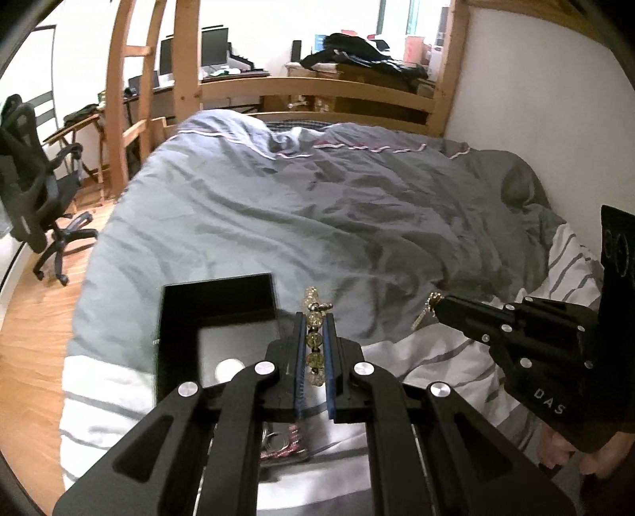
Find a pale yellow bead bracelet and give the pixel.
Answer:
(314, 339)

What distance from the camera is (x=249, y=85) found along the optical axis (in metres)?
0.669

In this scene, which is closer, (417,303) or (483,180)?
(417,303)

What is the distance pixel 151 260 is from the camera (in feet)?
0.886

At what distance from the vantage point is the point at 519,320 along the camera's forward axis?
0.364ft

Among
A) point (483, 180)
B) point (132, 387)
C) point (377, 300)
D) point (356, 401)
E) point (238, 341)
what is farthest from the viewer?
point (483, 180)

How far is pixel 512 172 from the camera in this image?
51.6 cm

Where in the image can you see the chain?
[428, 308]

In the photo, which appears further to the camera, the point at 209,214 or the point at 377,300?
the point at 209,214

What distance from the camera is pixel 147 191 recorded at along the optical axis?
1.064 ft

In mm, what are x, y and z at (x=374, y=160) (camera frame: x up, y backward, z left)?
(261, -565, -148)

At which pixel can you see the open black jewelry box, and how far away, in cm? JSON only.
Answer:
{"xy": [216, 306], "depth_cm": 24.8}

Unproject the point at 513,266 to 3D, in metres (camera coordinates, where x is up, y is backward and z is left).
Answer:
(-0.004, -0.351, -0.373)

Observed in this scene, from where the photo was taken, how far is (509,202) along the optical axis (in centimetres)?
50.1

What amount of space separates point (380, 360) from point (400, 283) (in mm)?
124

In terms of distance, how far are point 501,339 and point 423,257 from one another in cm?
26.0

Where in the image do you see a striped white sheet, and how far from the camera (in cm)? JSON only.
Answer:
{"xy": [437, 357], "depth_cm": 25.9}

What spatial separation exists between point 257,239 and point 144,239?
0.548ft

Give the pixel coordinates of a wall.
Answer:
(536, 119)

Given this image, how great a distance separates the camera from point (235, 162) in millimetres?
445

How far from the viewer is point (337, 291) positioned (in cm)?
30.9

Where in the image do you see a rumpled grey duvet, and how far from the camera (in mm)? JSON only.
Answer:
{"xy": [318, 206], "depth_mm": 388}

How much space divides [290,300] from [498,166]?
0.731 meters
